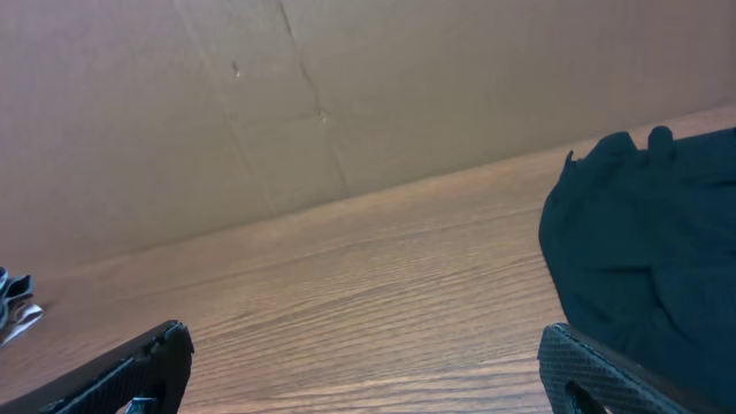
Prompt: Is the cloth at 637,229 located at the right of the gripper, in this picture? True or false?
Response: True

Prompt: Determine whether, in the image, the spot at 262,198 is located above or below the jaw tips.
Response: Above

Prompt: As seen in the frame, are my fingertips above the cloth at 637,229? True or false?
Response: False

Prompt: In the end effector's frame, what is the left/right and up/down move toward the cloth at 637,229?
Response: Right 0.26 m, down 0.10 m

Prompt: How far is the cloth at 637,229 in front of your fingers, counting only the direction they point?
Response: 0.25 m

